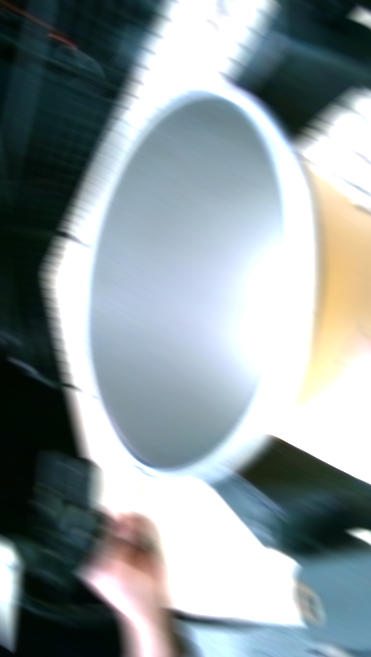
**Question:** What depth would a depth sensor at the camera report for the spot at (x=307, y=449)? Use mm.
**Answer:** approx. 271mm

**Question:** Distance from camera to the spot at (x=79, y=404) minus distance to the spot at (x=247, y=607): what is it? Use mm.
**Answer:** approx. 310mm

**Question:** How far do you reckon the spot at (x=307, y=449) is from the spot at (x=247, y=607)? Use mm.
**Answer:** approx. 179mm

